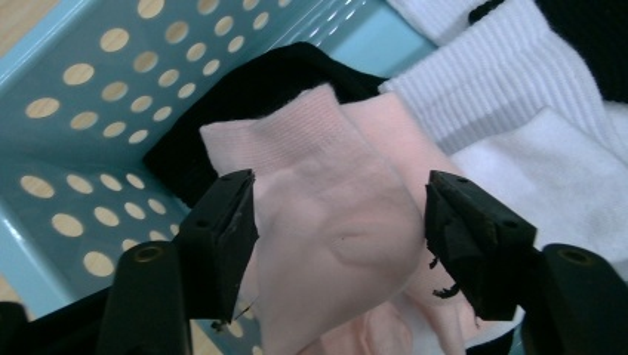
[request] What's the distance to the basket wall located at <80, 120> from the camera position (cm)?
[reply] 11.1 cm
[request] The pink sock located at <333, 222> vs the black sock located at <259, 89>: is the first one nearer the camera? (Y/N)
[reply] Y
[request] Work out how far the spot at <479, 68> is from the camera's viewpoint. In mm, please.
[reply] 135 mm
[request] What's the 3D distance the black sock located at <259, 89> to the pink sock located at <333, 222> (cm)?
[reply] 7.6 cm
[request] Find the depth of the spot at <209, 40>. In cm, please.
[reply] 12.7 cm
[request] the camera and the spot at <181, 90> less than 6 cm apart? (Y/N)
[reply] N
